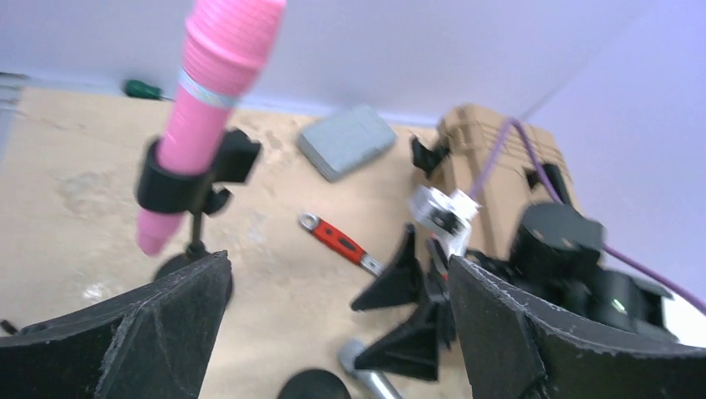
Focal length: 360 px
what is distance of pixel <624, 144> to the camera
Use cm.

Roughly 80.0 cm from the viewpoint.

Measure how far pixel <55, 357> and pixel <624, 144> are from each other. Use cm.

About 100.0 cm.

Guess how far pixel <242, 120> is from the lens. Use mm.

705 mm.

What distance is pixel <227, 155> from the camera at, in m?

Roughly 0.278 m.

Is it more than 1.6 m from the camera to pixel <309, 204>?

no

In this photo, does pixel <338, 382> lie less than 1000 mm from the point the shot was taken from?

yes

